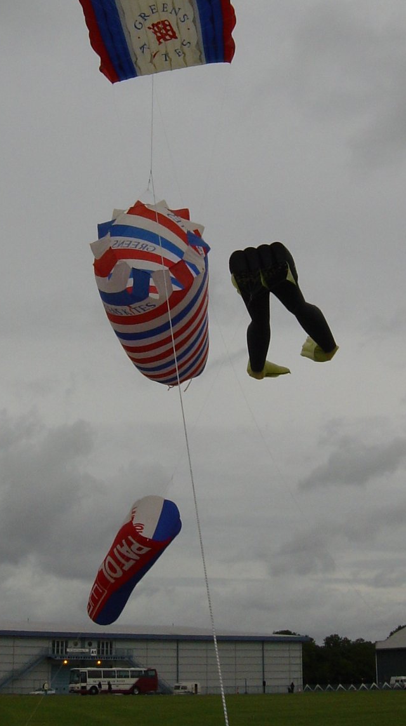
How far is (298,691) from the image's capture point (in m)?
63.6

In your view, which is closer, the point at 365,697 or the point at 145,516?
the point at 145,516

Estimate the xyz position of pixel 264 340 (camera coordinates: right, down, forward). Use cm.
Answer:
(88, -32, 1334)

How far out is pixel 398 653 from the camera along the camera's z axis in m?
62.9

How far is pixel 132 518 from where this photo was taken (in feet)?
44.2

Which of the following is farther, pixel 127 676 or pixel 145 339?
pixel 127 676

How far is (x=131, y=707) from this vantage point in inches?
1267

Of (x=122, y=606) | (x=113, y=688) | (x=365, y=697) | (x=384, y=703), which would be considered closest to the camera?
(x=122, y=606)

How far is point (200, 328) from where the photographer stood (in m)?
15.8

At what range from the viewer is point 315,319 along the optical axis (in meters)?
12.9

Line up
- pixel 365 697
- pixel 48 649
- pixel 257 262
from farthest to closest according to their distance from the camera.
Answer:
pixel 48 649
pixel 365 697
pixel 257 262

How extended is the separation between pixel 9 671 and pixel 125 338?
49.4 meters

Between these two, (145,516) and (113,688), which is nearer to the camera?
(145,516)

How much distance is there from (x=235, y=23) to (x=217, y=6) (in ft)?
1.63

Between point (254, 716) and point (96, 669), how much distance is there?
24777 millimetres

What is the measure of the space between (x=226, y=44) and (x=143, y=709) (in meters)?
22.7

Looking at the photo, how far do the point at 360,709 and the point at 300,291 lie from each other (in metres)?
19.6

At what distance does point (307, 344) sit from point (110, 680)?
128ft

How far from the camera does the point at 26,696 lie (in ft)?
154

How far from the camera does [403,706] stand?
2864 centimetres

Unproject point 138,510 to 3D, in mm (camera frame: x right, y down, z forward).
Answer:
(-938, 2143, 13574)

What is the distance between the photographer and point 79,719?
1015 inches

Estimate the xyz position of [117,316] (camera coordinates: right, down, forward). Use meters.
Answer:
(-1.36, -0.74, 14.82)
